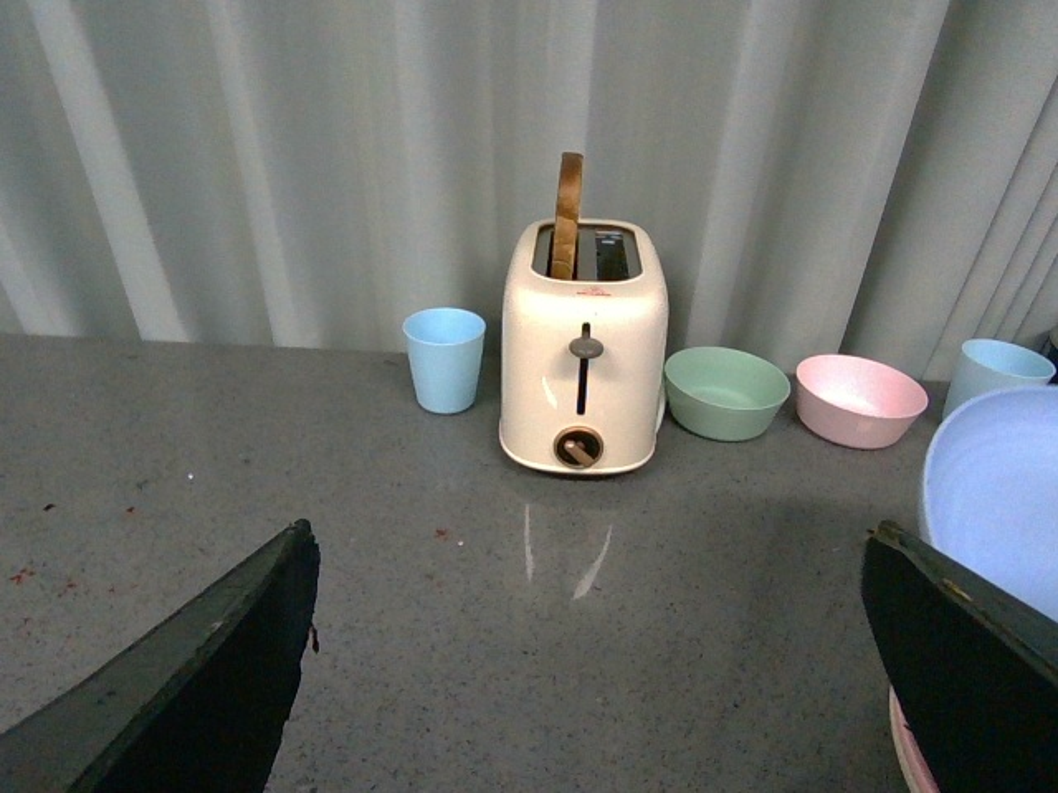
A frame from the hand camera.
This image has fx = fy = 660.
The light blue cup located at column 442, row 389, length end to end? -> 10.8 cm
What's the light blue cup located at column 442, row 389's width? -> 6.5 cm
